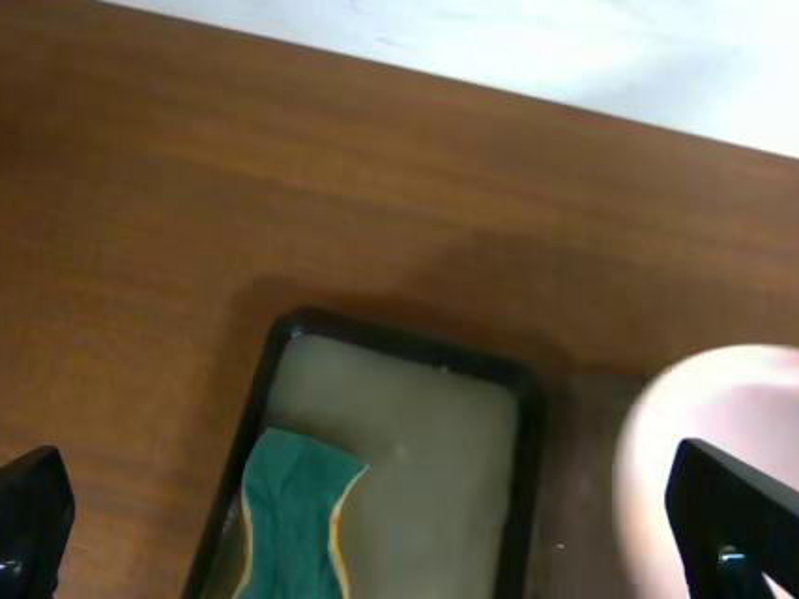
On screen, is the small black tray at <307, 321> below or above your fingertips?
Above

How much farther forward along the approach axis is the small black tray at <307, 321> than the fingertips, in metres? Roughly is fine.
0.30 metres

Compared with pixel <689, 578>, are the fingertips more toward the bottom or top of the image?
Top

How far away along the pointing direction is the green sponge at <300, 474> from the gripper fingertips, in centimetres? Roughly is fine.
20 centimetres

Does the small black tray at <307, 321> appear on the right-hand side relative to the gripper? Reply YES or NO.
NO

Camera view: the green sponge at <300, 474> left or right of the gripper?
Left

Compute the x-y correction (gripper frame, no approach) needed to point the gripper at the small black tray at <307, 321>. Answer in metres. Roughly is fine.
Left 0.05 metres, then down 0.15 metres

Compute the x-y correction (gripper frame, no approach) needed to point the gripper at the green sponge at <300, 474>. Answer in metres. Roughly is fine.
Left 0.04 metres, then down 0.20 metres

